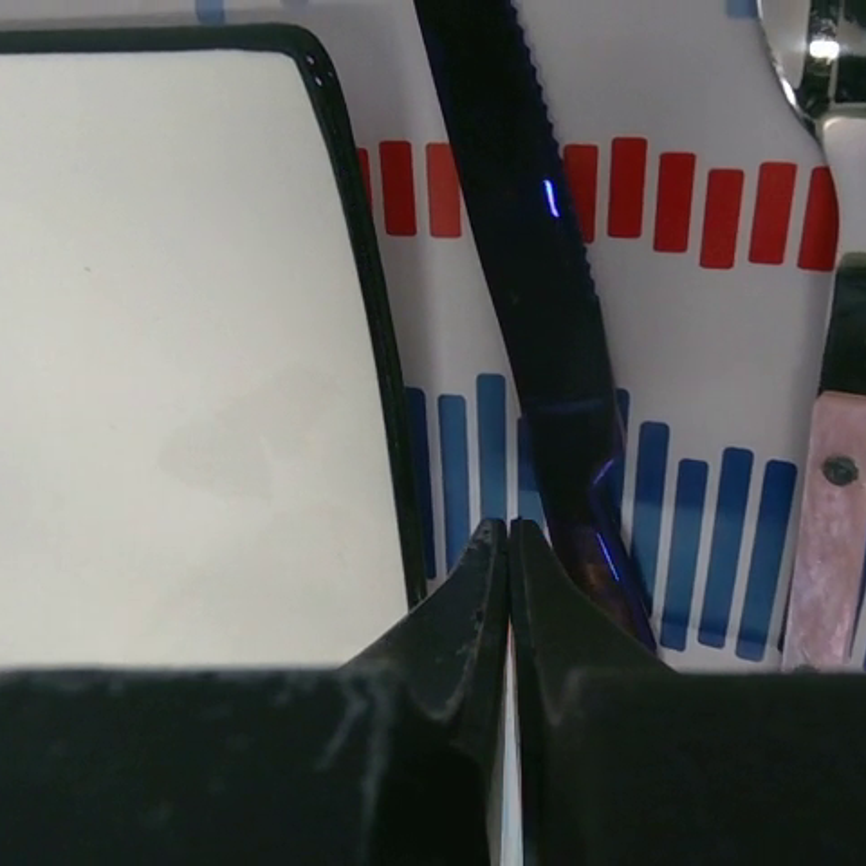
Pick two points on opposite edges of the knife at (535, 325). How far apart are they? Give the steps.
True span ≈ 1.8 cm
Endpoints: (501, 334), (599, 309)
Apparent span = √((599 - 501)² + (334 - 309)²) = 101 px
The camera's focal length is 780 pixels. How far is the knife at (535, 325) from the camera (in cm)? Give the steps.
Depth = focal length × true span / apparent span = 780 × 1.8 / 101 = 13.9 cm
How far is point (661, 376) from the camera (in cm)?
14.6
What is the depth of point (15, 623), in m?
0.218
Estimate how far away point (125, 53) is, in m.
0.133
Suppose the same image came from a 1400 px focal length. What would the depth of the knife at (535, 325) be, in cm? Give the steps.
Depth = focal length × true span / apparent span = 1400 × 1.8 / 101 = 25.0 cm
